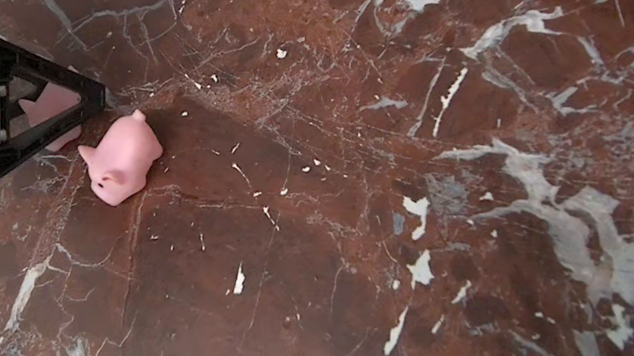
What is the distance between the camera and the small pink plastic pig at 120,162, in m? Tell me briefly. From the viewpoint of this photo, the small pink plastic pig at 120,162 is 0.272m away.
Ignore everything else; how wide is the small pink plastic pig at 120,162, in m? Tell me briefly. The estimated width of the small pink plastic pig at 120,162 is 0.039m.
